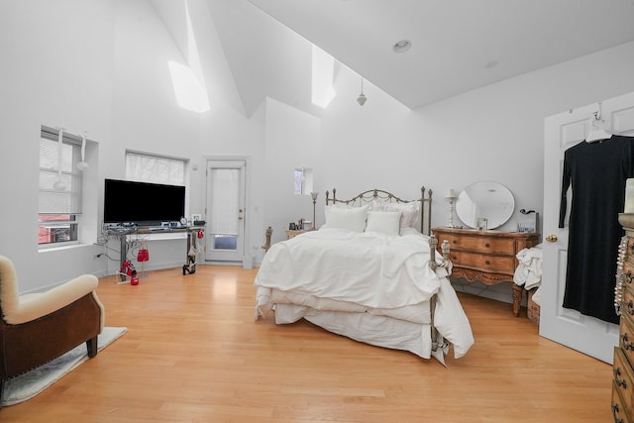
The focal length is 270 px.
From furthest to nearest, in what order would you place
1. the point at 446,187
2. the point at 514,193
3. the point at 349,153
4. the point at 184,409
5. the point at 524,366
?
1. the point at 349,153
2. the point at 446,187
3. the point at 514,193
4. the point at 524,366
5. the point at 184,409

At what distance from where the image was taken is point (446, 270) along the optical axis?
2141 millimetres

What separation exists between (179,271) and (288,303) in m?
3.18

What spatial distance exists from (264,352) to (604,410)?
84.7 inches

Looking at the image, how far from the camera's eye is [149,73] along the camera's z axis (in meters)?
4.82

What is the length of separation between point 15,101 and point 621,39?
21.0 ft

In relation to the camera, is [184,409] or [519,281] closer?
[184,409]

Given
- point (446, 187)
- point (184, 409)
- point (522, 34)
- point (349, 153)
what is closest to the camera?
point (184, 409)

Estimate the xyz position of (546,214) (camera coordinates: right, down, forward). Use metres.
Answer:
(2.12, 0.03, 2.49)

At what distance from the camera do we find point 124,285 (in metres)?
3.96

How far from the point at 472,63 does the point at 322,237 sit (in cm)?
267

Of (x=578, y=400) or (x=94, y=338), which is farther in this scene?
(x=94, y=338)

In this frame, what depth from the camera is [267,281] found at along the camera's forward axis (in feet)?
8.58

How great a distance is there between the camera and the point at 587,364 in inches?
80.2

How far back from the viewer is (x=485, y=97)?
367cm

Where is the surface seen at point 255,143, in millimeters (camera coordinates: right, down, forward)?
(-1255, -1385, 5477)

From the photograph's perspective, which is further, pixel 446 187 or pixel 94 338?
pixel 446 187

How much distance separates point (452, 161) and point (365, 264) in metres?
2.60

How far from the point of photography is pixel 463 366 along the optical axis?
1.99 m

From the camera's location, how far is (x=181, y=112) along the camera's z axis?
5.31m

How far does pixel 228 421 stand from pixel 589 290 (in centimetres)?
273

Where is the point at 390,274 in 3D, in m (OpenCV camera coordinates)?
(0.60, 0.52, 2.20)

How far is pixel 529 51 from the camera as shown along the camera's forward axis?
2.89 meters
